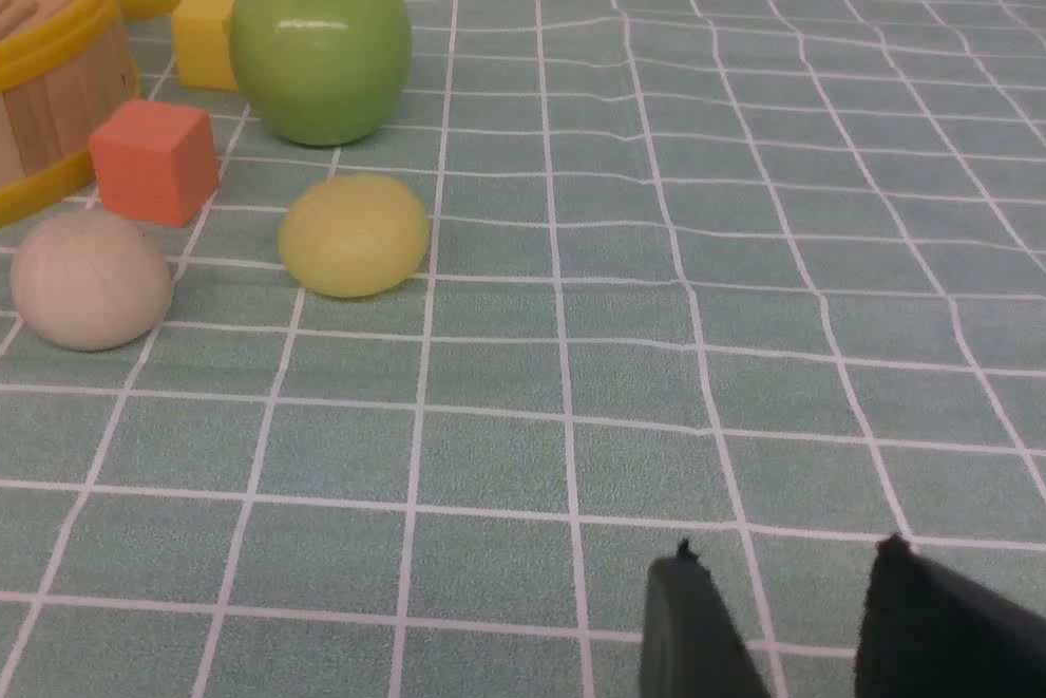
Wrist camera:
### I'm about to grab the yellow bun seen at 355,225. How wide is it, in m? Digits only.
0.05

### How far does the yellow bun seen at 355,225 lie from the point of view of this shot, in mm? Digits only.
324

